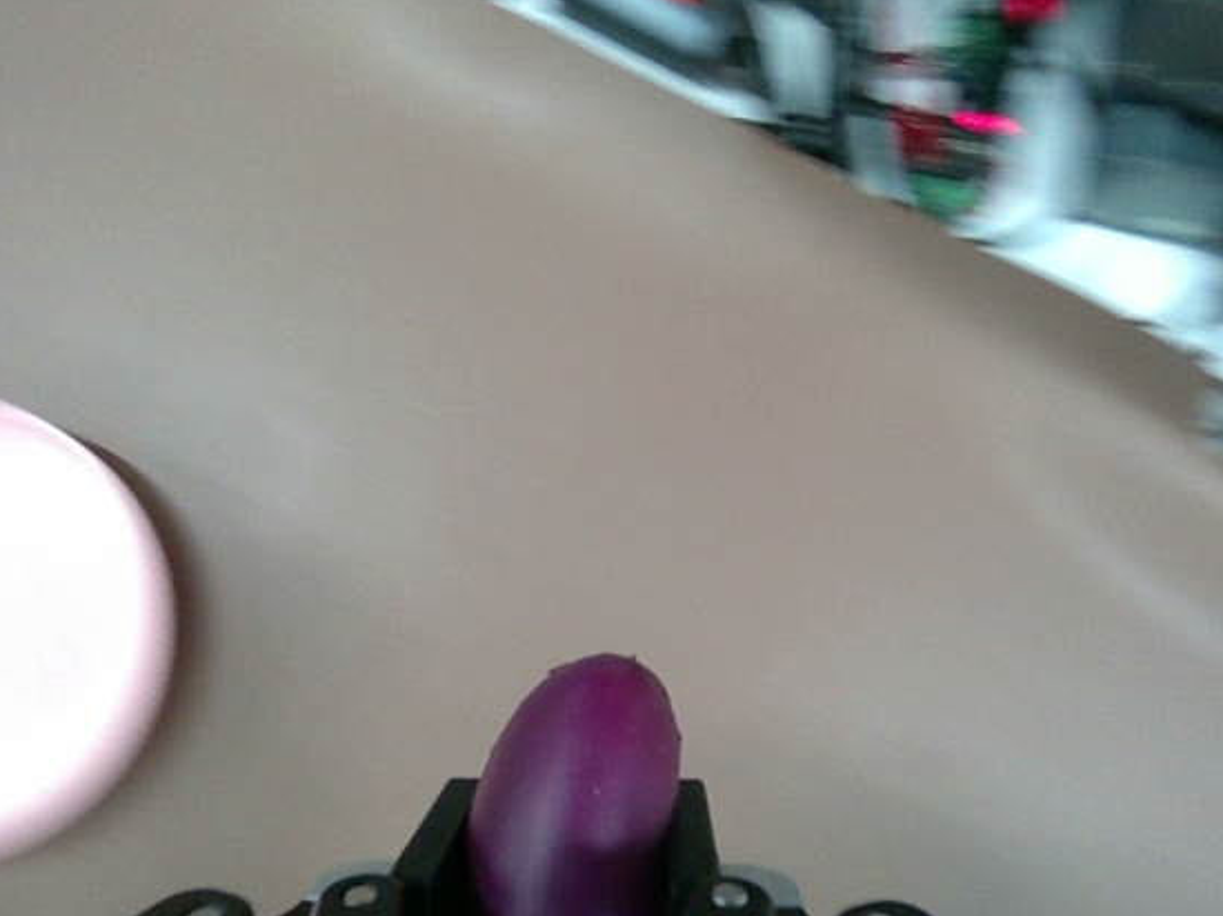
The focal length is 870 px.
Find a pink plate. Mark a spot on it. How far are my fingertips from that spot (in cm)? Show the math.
Where the fingertips would meet: at (571, 862), depth ~ 16.4 cm
Pink plate: at (7, 625), depth ~ 38.6 cm
Forward = object depth - fingertip depth = 38.6 - 16.4 = 22.2 cm
Right of the fingertips ~ -26.9 cm
Down from the fingertips ~ -2.2 cm
Straight-line distance = sqrt(forward**2 + right**2 + down**2) = sqrt(22.2**2 + (-26.9)**2 + (-2.2)**2) = 34.9 cm
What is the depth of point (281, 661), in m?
0.400
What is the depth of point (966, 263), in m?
0.441
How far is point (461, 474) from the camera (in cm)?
41.4
